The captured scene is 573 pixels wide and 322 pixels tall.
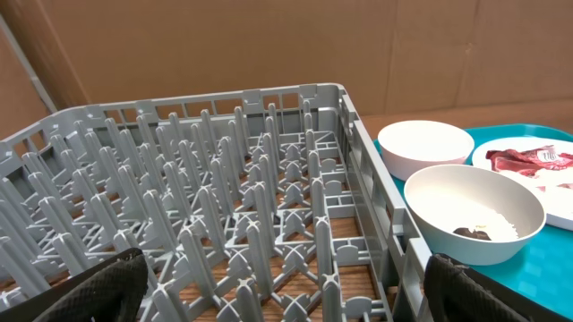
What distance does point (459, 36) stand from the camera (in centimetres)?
52.7

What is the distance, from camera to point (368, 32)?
1.724ft

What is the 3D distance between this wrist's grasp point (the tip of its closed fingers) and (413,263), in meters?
0.126

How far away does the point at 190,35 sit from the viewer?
0.544 meters

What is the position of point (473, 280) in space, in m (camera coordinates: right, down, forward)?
(0.048, 0.030, 0.074)

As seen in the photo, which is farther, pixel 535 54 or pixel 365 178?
pixel 535 54

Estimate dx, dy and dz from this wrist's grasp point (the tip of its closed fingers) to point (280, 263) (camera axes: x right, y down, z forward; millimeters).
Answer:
(-6, 68, 198)

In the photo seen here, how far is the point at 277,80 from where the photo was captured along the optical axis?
0.582 meters

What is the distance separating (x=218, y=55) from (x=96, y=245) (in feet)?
1.285

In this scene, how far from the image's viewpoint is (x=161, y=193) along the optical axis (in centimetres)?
40.5

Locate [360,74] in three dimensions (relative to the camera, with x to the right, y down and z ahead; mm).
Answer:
(142, -171, 567)

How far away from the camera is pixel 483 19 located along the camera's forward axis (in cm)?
51.1

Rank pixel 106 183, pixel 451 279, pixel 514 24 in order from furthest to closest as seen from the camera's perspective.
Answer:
pixel 514 24
pixel 106 183
pixel 451 279

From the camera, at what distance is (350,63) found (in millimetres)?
556

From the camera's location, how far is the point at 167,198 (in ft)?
1.216

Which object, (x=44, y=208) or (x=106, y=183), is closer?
(x=44, y=208)

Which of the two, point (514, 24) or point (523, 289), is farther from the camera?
point (514, 24)

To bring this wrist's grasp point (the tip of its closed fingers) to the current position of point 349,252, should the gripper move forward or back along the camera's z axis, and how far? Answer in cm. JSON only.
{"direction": "forward", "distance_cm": 18.3}

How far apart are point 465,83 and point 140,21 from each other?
0.638 metres

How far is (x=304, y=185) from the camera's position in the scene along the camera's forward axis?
0.406 meters

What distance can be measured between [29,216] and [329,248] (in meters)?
0.392

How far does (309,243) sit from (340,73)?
380 millimetres

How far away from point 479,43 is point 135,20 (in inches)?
25.17

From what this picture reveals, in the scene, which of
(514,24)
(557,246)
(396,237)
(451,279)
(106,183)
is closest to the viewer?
(451,279)

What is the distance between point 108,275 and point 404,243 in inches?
7.71

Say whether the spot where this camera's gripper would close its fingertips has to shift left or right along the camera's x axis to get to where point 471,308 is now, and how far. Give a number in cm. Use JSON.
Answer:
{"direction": "right", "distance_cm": 4.8}

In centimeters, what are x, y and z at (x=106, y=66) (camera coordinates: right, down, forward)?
(-36.9, -19.5, 58.7)
